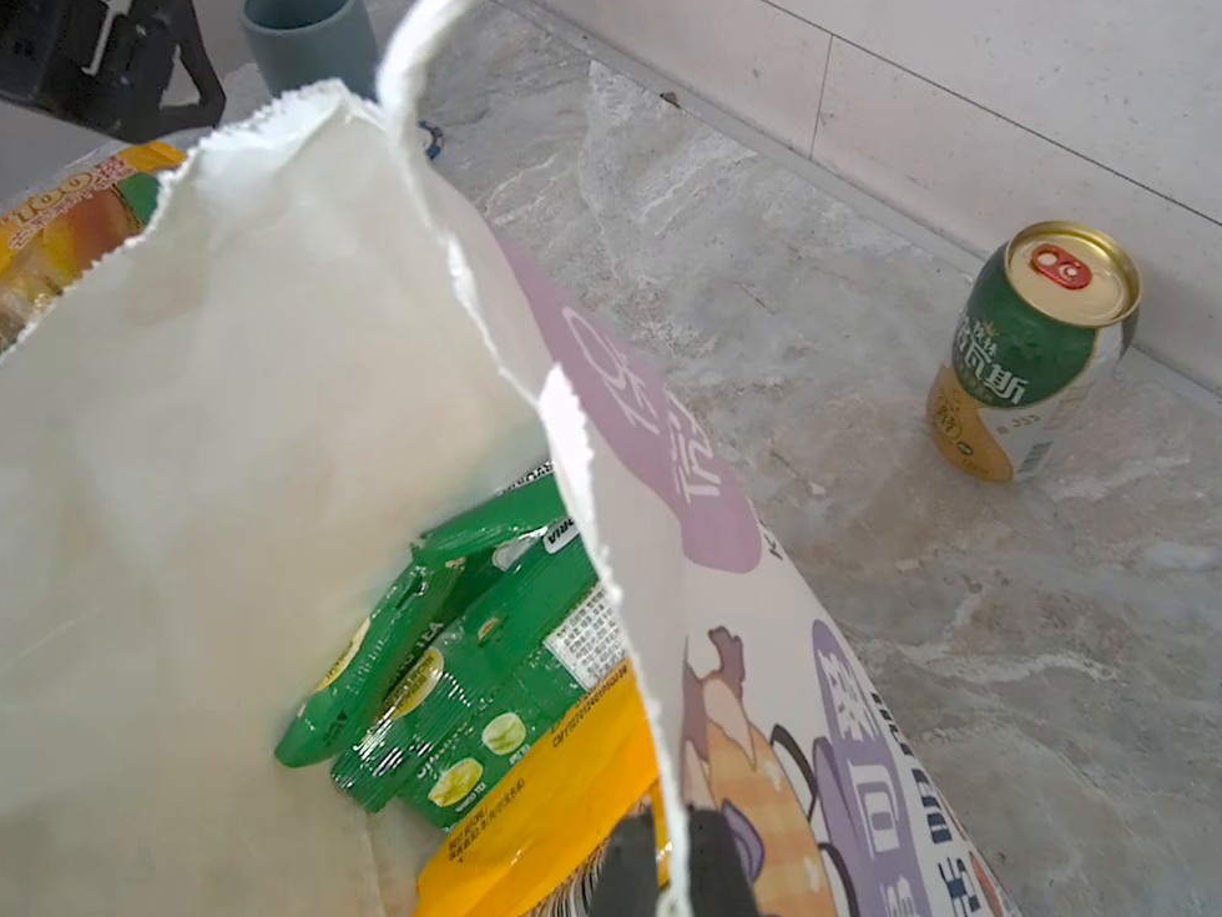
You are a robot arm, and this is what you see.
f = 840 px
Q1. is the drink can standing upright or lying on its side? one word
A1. Upright

Q2. What is the distance between the camera and the green-gold can at x=1035, y=349? Answer in a sentence.
A2. The z-distance from the camera to the green-gold can at x=1035, y=349 is 34.2 centimetres.

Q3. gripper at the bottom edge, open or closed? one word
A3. Closed

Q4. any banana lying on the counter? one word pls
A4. No

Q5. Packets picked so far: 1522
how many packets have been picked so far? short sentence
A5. 1522 packets have been picked so far.

